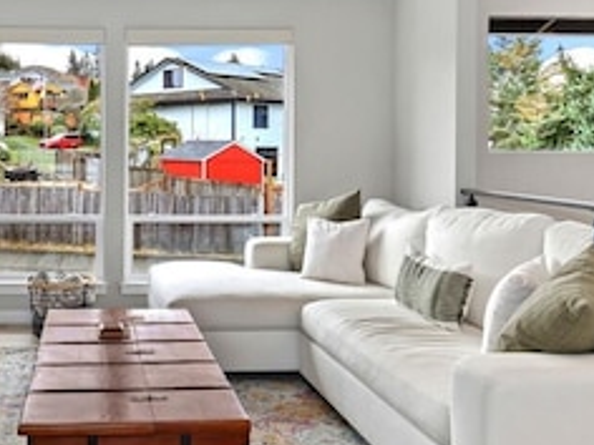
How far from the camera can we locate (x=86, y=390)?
9.06 ft

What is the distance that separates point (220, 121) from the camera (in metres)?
5.72

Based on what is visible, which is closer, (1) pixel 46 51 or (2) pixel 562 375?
(2) pixel 562 375

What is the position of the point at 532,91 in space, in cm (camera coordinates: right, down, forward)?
(144, -85, 562)

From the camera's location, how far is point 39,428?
2.38 metres

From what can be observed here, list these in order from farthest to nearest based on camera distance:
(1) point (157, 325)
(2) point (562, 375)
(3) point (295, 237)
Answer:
1. (3) point (295, 237)
2. (1) point (157, 325)
3. (2) point (562, 375)

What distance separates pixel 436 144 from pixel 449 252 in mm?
1115

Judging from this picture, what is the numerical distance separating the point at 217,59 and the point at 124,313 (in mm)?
2361

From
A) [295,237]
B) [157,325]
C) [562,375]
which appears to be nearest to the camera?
[562,375]

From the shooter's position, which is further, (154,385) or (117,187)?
(117,187)

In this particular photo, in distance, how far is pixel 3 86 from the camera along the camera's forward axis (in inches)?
211

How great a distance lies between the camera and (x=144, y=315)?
3994 millimetres

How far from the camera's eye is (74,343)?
3.40m

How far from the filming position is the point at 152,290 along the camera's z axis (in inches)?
195

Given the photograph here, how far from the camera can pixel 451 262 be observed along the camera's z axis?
4189mm

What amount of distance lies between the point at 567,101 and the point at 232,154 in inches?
84.2

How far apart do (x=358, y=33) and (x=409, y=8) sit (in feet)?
1.26

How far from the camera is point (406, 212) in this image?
16.5 ft

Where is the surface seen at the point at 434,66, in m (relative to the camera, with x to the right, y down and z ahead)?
(0.79, -0.95, 5.20)

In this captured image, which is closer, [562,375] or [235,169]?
[562,375]

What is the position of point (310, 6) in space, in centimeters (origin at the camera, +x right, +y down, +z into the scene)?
(8, -149, 571)

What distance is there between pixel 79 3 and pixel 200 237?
1820 mm

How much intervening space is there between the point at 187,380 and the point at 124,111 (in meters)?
2.98
